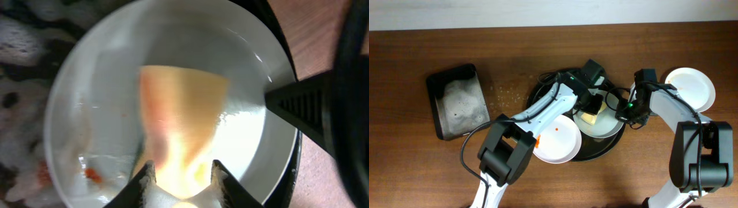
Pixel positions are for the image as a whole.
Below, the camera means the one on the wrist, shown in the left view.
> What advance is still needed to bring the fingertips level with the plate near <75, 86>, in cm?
Approximately 4 centimeters.
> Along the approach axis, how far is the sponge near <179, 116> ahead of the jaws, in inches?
Around 2 inches to go.
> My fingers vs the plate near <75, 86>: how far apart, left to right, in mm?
Something like 71 millimeters left.
